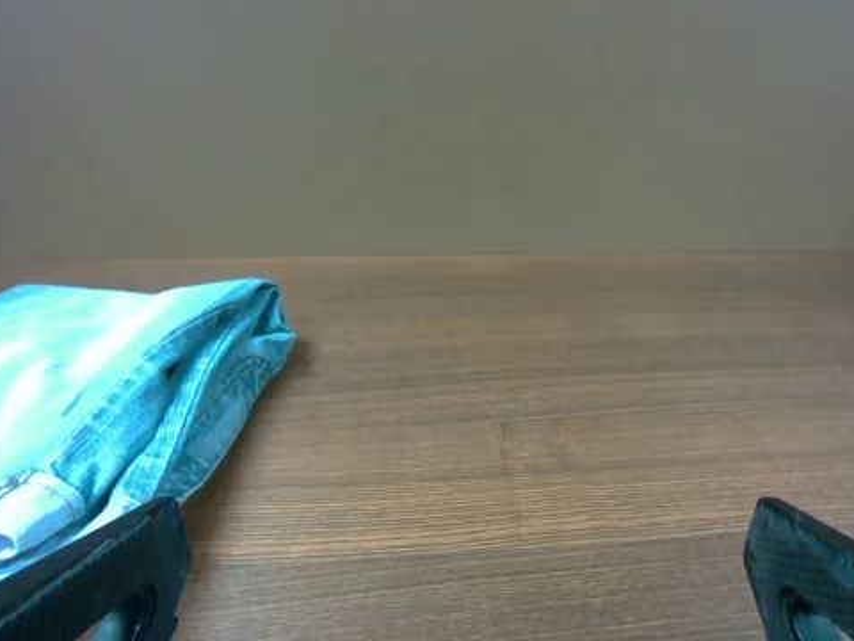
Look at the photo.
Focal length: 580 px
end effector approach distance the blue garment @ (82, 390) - 20.1 centimeters
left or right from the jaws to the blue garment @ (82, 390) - left
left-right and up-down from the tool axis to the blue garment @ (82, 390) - left: 21.9 centimeters and down: 10.4 centimeters
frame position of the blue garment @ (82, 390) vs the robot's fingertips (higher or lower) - higher
